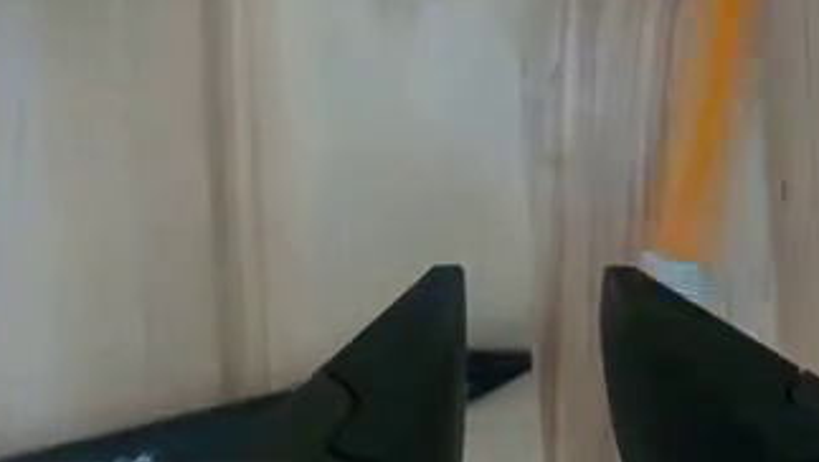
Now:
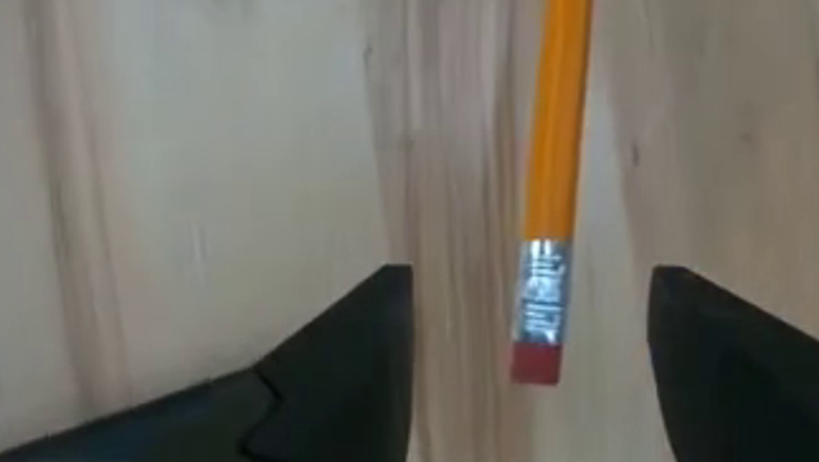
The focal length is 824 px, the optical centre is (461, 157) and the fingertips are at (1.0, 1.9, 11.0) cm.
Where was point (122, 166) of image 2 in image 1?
[282, 162]
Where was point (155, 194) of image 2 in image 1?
[310, 191]
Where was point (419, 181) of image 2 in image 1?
[566, 198]
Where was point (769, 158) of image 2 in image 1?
out of view
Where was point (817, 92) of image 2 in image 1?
out of view
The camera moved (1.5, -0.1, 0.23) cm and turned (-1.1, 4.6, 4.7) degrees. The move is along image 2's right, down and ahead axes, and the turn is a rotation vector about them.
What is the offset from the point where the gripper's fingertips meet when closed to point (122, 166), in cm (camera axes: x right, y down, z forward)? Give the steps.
Match in image 1: (282, 162)
Lens distortion: small
Corrected for the turn = (282, 162) rotated by (1.1, -4.6, -4.7) degrees = (212, 164)
Parallax in x = 212 - 122 = 90 px
Pixels from centre = 212 - 461 = -249 px
Depth = (focal length * move right - pixels from centre * move ahead) / parallax = (824 * 1.5 - (-249) * 0.23) / 90 = (1236 - (-57.27)) / 90 = 1293.27 / 90 = 14.4 cm
Right of the camera = (x - centre x) * depth / focal length = (122 - 461) * 14.4 / 824 = -5.9 cm
Down from the camera = (y - centre y) * depth / focal length = (166 - 157) * 14.4 / 824 = 0.2 cm
From the fingertips = (right, down, depth) - fingertips = (-5.9, 0.2, 14.4) - (1.0, 1.9, 11.0) = (-6.9, -1.7, 3.4) cm
Is that point where the fingertips would close? no
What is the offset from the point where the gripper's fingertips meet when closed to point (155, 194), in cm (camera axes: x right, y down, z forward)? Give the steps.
Match in image 1: (310, 191)
Lens distortion: small
Corrected for the turn = (310, 191) rotated by (1.1, -4.6, -4.7) degrees = (243, 191)
Parallax in x = 243 - 155 = 88 px
Pixels from centre = 243 - 461 = -218 px
Depth = (focal length * move right - pixels from centre * move ahead) / parallax = (824 * 1.5 - (-218) * 0.23) / 88 = (1236 - (-50.14)) / 88 = 1286.14 / 88 = 14.6 cm
Right of the camera = (x - centre x) * depth / focal length = (155 - 461) * 14.6 / 824 = -5.4 cm
Down from the camera = (y - centre y) * depth / focal length = (194 - 157) * 14.6 / 824 = 0.7 cm
From the fingertips = (right, down, depth) - fingertips = (-5.4, 0.7, 14.6) - (1.0, 1.9, 11.0) = (-6.4, -1.2, 3.6) cm
Is that point where the fingertips would close? no
